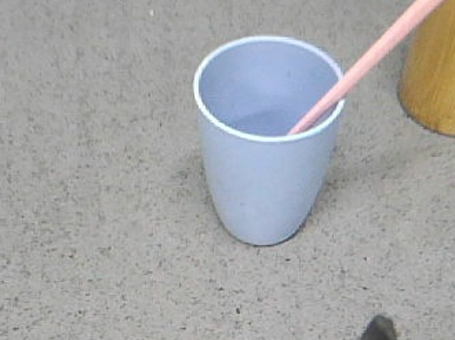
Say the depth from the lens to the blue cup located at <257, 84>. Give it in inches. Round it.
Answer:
15
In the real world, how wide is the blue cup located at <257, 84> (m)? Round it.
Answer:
0.07
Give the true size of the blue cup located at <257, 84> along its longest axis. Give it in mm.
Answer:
118
